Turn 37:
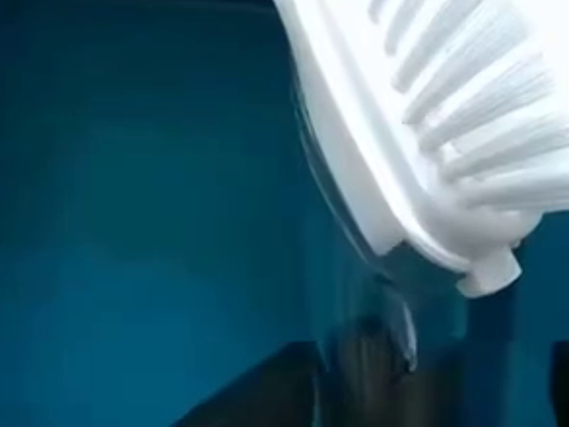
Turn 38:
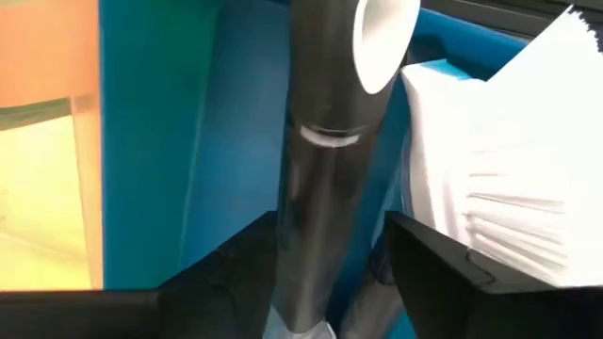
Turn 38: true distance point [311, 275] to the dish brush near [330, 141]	6.4 centimeters
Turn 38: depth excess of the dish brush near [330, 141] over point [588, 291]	4.7 centimeters
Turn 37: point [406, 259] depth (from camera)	10.2 centimeters
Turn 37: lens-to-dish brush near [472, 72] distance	8.6 centimeters
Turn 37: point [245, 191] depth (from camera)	18.3 centimeters
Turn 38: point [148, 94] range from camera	14.8 centimeters
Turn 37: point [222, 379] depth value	18.4 centimeters
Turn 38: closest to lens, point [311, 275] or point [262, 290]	point [262, 290]
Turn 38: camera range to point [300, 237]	11.1 centimeters
